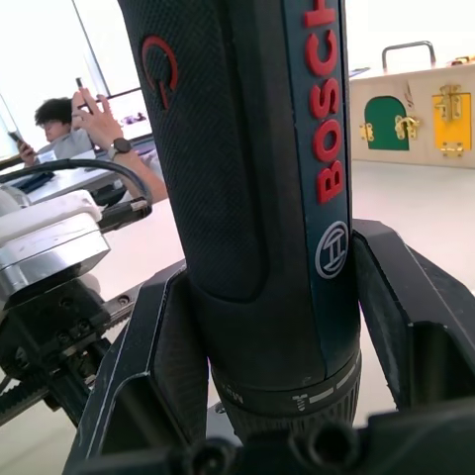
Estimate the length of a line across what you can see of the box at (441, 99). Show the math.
Physical size ≈ 12.9 cm
Edge pixels: (437, 164), (444, 64)
Size in pixels = √((444 − 437)² + (164 − 64)²) = 100 px
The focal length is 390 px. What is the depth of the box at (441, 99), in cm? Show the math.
Distance = focal length × physical size / size in pixels = 390 × 12.9 / 100 = 50.3 cm
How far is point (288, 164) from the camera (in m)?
0.06
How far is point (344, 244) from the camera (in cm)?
7.5
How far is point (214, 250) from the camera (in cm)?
6.9
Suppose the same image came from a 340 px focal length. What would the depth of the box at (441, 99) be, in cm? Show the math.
Distance = focal length × physical size / size in pixels = 340 × 12.9 / 100 = 43.9 cm
